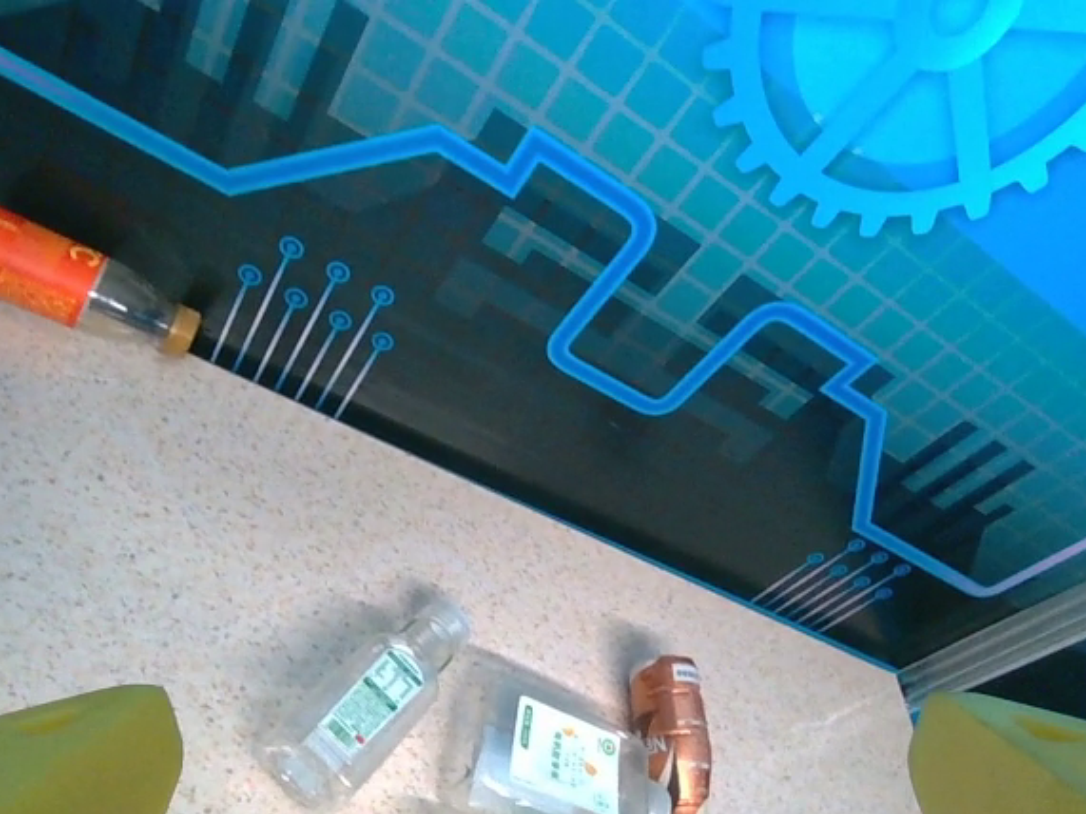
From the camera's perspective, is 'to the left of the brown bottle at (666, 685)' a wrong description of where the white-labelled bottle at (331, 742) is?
No
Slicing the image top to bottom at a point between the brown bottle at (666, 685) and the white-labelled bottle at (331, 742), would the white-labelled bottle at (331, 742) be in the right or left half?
Left
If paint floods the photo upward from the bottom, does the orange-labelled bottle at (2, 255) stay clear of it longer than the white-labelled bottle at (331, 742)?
Yes
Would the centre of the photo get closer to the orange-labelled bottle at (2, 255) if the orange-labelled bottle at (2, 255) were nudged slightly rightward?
Yes
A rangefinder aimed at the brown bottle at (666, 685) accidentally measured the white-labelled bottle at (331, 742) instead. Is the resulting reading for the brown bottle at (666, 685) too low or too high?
Too low
